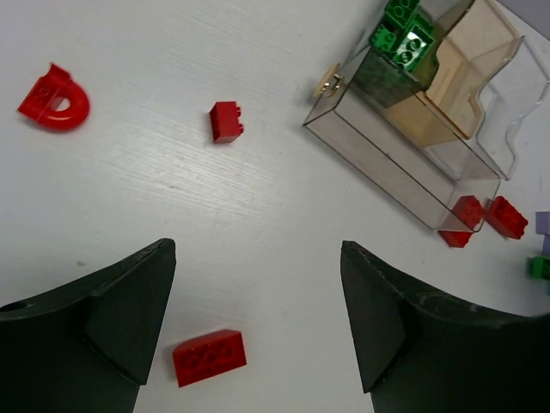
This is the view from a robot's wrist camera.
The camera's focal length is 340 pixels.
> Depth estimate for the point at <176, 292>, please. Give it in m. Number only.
0.316
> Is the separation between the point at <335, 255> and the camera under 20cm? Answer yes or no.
No.
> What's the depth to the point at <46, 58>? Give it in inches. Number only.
11.1
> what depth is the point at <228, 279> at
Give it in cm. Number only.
33.4
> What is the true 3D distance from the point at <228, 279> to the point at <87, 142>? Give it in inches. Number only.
7.0
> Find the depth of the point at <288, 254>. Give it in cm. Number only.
35.7
